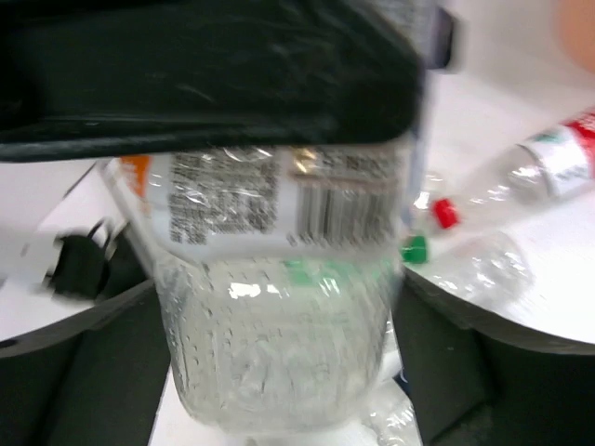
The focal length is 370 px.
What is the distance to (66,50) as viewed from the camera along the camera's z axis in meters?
0.061

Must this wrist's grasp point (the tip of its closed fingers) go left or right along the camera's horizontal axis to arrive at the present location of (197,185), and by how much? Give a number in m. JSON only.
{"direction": "left", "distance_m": 0.017}

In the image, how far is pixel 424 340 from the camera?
105 millimetres

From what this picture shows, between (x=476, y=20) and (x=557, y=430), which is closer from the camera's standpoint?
(x=557, y=430)

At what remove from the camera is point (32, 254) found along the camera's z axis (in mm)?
424

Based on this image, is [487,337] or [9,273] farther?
[9,273]

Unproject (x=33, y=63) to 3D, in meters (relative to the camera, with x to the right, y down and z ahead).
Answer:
(-0.046, -0.028, 0.063)

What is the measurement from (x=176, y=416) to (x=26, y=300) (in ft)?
1.325

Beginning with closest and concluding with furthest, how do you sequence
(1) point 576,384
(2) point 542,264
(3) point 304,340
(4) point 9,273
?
(1) point 576,384 < (3) point 304,340 < (2) point 542,264 < (4) point 9,273

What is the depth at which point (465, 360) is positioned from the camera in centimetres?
7.9

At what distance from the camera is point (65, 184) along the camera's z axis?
0.717 metres

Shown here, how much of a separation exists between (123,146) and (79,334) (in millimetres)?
48

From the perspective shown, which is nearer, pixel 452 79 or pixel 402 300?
pixel 402 300

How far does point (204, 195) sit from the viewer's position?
0.080 m

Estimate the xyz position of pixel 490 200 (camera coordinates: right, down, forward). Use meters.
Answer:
(0.206, -0.027, 0.393)

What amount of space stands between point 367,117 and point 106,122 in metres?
0.043

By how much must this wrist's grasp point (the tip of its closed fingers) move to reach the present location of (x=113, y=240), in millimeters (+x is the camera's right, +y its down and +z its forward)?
(-312, 6, 475)

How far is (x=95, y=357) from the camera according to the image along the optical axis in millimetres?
84

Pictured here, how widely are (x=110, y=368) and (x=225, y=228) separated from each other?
0.047 m

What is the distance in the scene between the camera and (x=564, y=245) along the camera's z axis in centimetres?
35.0

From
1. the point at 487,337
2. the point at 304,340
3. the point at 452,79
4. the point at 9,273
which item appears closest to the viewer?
the point at 487,337

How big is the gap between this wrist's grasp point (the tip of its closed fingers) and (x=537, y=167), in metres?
0.306

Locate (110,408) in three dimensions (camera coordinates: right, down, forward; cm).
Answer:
(-4.7, 4.5, 9.0)

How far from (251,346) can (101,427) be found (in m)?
0.040

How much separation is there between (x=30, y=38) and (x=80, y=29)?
11 millimetres

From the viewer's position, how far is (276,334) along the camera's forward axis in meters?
0.099

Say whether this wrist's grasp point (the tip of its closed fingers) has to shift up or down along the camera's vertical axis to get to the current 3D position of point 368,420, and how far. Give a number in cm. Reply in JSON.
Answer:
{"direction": "down", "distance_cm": 17.8}
